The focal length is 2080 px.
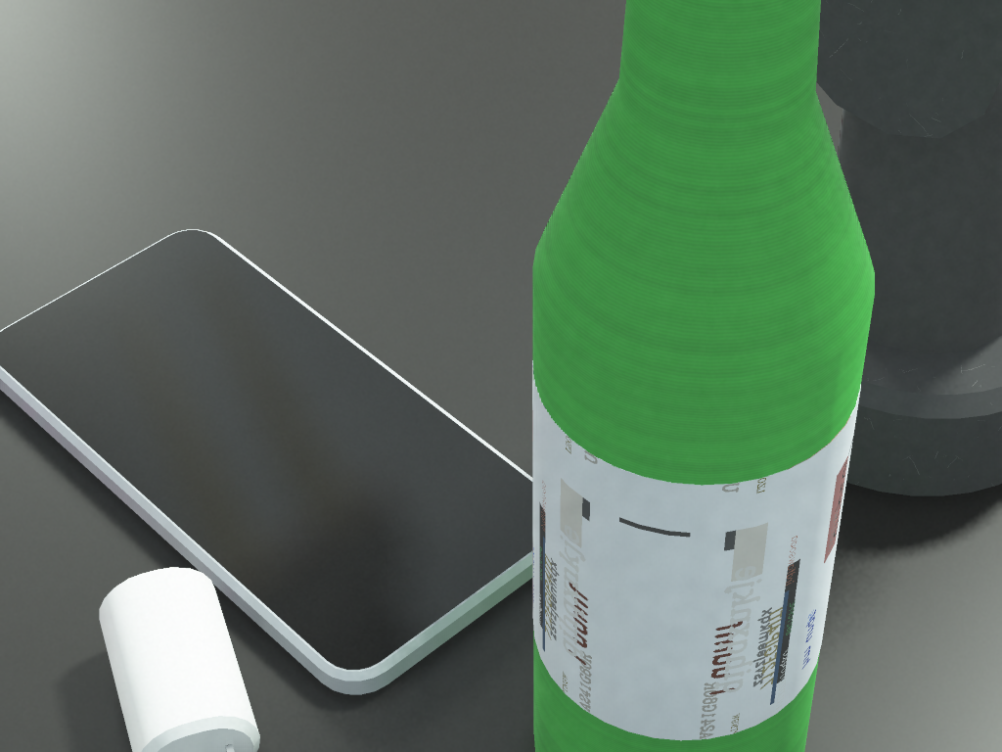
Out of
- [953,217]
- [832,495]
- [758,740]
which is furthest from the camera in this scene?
[953,217]

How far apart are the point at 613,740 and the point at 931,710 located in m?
0.087

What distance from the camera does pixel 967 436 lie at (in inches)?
19.41

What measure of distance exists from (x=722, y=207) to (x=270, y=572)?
0.636ft

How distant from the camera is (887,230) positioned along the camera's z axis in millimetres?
478

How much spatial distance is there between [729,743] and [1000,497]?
5.12 inches

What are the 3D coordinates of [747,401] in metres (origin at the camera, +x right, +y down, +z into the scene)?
(0.041, 0.004, 0.347)

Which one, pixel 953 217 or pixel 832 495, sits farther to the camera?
pixel 953 217

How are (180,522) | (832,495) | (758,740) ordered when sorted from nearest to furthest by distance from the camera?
(832,495) < (758,740) < (180,522)

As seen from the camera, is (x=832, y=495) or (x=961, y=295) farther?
(x=961, y=295)

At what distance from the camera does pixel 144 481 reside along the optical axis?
1.667 ft

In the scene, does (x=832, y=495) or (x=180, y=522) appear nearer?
(x=832, y=495)

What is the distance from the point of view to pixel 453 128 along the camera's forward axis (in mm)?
619

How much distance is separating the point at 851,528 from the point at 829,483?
132 millimetres

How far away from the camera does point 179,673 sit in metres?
0.448

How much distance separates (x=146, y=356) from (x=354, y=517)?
8.0 centimetres

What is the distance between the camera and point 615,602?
15.33 inches

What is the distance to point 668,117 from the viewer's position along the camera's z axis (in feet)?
1.070

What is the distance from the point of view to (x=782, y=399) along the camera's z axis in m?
0.349

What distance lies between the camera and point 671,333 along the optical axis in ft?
1.120

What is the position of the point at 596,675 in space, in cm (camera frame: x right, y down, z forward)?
(1.9, 5.9, 40.8)

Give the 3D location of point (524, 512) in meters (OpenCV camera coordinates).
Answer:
(0.006, 0.033, 0.499)

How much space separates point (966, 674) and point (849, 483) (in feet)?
0.194
